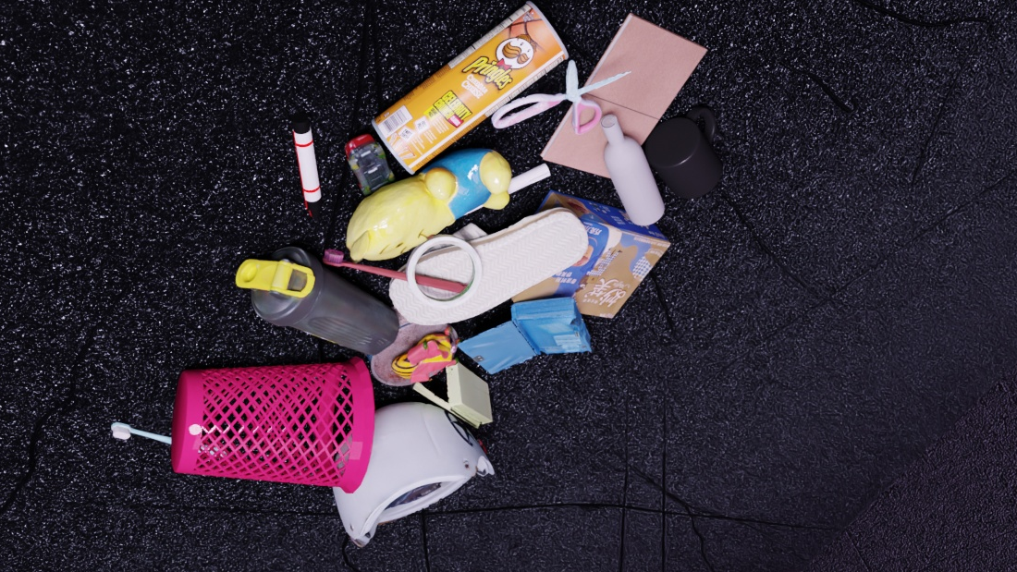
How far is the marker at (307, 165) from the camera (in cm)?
95.5
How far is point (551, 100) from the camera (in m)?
0.991
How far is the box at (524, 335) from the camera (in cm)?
125.5
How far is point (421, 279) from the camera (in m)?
1.067
